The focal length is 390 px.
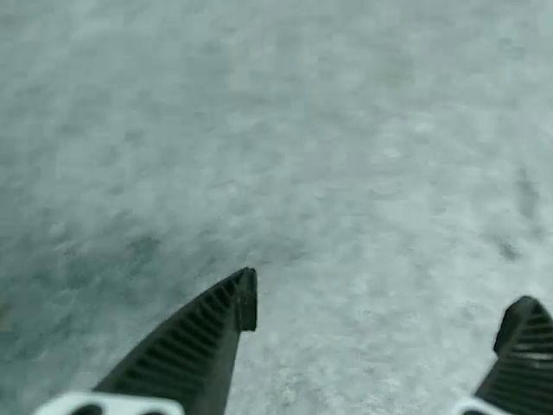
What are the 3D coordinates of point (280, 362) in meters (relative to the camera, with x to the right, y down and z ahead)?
(-0.003, 0.078, 0.197)

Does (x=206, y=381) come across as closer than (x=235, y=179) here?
Yes

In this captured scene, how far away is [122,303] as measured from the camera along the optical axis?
19.1 cm

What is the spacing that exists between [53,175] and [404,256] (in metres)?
0.179

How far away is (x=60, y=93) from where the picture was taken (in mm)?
191

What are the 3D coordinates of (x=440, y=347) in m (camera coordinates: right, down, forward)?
(0.080, 0.072, 0.203)

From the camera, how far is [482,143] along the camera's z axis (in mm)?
207

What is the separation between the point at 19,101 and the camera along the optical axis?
0.622 ft

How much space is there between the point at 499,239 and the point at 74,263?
8.49 inches

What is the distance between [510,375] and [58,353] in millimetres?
193

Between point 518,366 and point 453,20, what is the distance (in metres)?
0.186

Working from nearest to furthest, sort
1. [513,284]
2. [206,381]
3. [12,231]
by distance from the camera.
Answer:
1. [206,381]
2. [12,231]
3. [513,284]

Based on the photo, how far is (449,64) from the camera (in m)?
0.207

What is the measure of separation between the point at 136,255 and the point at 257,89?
102mm

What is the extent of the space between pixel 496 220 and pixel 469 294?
4.1 centimetres

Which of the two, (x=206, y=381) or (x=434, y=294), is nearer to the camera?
(x=206, y=381)

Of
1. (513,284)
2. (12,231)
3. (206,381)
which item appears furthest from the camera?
(513,284)

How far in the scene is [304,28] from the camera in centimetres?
20.2

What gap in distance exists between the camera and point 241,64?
198 millimetres

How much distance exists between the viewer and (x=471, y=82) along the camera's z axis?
0.208 meters

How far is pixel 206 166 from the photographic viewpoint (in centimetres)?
19.4

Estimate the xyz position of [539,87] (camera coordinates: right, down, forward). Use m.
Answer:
(0.137, -0.065, 0.211)
